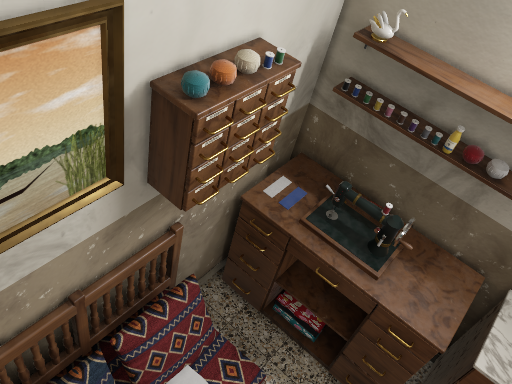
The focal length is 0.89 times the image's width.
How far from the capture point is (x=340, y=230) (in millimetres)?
2137

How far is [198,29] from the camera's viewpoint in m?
1.344

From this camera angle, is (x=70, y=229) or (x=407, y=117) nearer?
(x=70, y=229)

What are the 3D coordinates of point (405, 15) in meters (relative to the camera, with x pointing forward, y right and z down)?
(1.848, 0.601, -0.709)

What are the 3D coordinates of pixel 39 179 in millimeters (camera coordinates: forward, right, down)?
(1180, -556, -32)

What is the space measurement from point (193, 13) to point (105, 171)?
52.4 cm

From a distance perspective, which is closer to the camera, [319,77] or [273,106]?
[273,106]

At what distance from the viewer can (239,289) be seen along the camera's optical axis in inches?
103.69

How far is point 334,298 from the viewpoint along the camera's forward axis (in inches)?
94.57

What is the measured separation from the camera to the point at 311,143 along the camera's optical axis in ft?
8.131

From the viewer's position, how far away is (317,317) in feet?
8.124

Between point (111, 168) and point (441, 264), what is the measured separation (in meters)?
1.579

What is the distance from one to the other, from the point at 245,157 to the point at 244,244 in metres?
0.908

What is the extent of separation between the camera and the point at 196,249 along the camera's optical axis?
2.337 m

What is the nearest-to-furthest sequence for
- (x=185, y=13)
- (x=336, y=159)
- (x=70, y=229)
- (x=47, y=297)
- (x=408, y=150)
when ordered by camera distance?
1. (x=185, y=13)
2. (x=70, y=229)
3. (x=47, y=297)
4. (x=408, y=150)
5. (x=336, y=159)

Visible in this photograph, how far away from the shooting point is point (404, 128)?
1916 mm

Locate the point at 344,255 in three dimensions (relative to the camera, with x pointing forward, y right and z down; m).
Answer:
(2.067, 0.398, 0.285)

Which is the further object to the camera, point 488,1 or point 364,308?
point 364,308

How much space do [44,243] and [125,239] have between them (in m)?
0.383

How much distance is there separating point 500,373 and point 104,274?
1580 mm

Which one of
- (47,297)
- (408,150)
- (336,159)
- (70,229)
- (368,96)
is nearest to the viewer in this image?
(70,229)

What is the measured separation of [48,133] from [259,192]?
4.126ft

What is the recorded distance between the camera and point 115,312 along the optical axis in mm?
1984
